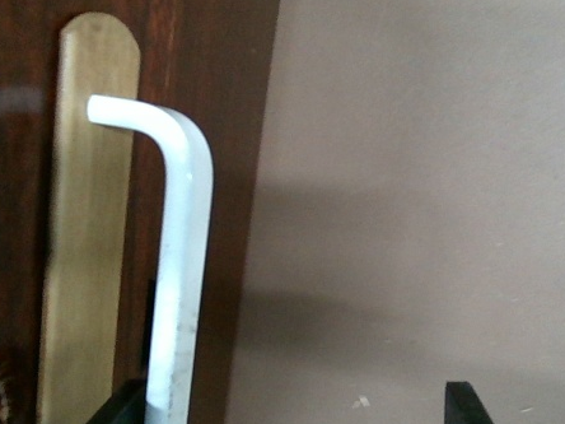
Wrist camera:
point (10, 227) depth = 13.0cm
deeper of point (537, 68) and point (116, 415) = point (537, 68)
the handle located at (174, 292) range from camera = 13.2cm
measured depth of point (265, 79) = 27.5cm
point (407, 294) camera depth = 26.4cm
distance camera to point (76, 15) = 13.9cm
